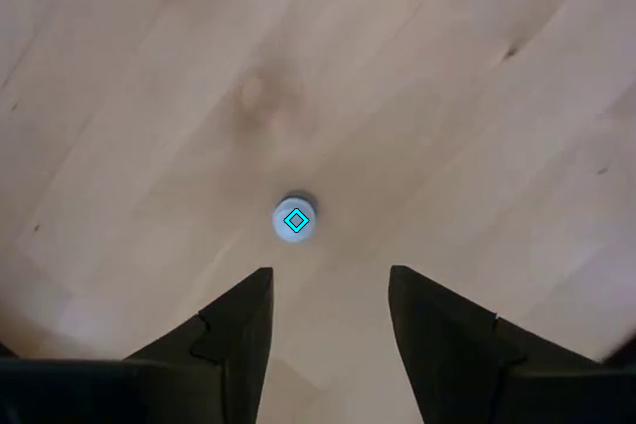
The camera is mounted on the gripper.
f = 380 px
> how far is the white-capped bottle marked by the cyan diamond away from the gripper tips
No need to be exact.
roughly 76 millimetres
